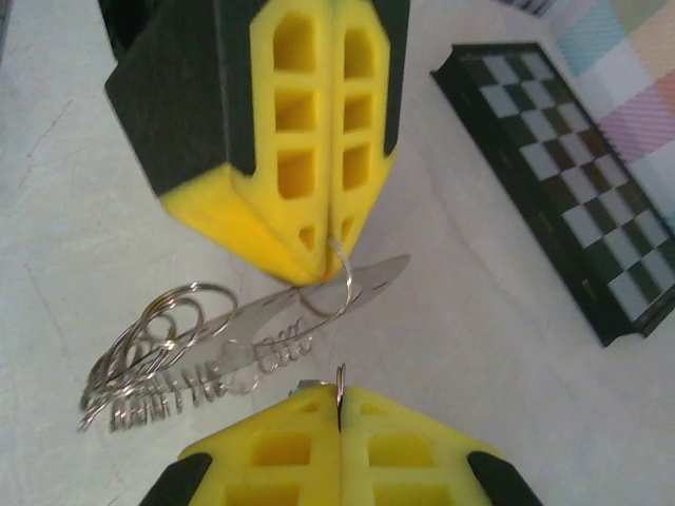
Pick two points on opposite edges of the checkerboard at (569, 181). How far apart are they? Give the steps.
Real size ≈ 35.1 cm
Edge pixels: (482, 45), (659, 321)
Size in pixels = √((659 − 482)² + (321 − 45)²) = 328 px
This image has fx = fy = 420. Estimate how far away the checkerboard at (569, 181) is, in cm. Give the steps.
Distance from the camera = focal length × real size ÷ size in pixels = 420 × 35.1 ÷ 328 = 44.9 cm
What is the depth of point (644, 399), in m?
0.41
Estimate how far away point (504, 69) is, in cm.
48.1
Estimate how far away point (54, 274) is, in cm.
24.2
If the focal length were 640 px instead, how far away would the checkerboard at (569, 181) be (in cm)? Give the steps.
Distance from the camera = focal length × real size ÷ size in pixels = 640 × 35.1 ÷ 328 = 68.5 cm
